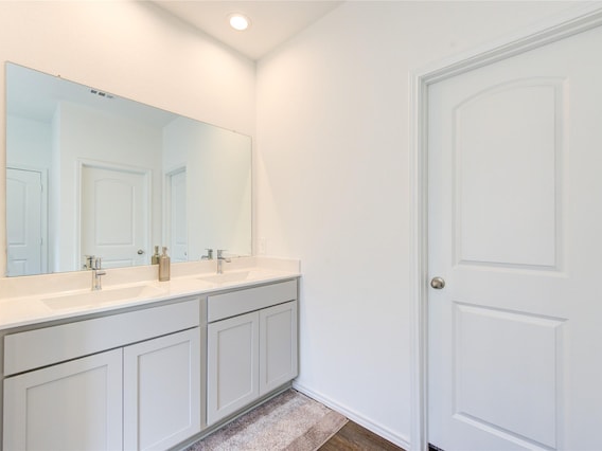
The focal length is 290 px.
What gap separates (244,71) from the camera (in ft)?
8.14

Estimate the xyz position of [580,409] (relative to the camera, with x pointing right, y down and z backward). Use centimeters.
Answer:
(115, 76, -116)

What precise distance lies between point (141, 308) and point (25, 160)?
3.20 feet

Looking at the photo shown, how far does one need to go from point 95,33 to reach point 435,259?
2336 mm

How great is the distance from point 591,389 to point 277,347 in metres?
1.62

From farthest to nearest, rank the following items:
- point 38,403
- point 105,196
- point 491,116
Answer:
point 105,196
point 491,116
point 38,403

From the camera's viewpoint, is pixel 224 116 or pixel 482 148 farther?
pixel 224 116

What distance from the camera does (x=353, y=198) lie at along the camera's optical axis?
6.11 ft

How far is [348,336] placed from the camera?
6.18 ft

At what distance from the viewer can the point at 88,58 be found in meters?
1.68

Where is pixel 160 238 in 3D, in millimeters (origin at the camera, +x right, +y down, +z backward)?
(-967, 91, -2005)

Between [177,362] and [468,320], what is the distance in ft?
5.00

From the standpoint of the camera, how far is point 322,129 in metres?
2.04

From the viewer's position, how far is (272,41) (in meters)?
2.31

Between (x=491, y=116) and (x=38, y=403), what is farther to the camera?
(x=491, y=116)

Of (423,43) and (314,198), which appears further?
(314,198)

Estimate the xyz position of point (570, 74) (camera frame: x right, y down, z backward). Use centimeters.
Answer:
(113, -63, -118)

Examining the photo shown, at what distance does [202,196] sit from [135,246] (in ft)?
2.00

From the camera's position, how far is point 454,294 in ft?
4.89

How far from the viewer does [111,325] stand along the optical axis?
4.31 feet

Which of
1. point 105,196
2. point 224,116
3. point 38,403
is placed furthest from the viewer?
point 224,116

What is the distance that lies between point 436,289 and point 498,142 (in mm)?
801

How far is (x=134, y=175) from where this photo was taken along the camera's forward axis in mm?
1912
